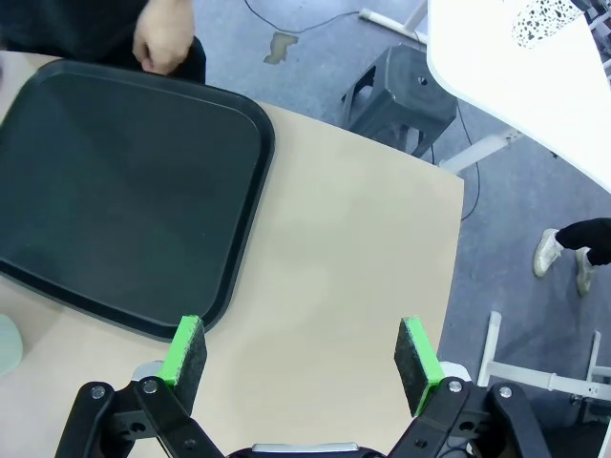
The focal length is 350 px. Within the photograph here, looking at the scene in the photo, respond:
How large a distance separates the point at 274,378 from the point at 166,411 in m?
0.27

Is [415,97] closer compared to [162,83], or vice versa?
[162,83]

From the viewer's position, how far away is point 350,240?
369 mm

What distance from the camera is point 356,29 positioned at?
1.48 m

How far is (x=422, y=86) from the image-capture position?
1.01m

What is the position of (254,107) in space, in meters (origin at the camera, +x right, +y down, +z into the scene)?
(-0.057, -0.142, 0.356)

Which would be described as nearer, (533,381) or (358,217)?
(358,217)

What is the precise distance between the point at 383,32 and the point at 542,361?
1.88 meters

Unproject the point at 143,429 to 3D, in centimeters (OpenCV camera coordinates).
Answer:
(-5.1, 6.0, 8.7)

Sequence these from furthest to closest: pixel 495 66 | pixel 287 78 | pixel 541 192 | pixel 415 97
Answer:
pixel 541 192 → pixel 287 78 → pixel 415 97 → pixel 495 66

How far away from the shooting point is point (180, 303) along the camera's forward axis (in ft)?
1.04

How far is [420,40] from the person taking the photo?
154.4cm

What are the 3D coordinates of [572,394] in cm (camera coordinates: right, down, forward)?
(156.6, 92.9, 144.3)

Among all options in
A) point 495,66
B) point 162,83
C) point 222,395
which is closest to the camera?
point 222,395

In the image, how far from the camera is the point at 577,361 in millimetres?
1478

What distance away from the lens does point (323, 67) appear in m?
1.41

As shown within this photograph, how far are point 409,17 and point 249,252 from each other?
167.9 cm

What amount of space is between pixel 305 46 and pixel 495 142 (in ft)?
3.48

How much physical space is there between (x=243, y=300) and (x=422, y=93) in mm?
955

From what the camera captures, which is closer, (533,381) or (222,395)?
(222,395)

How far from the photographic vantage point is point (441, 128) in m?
1.04

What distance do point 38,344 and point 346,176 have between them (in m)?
0.39

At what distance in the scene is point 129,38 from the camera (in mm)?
364
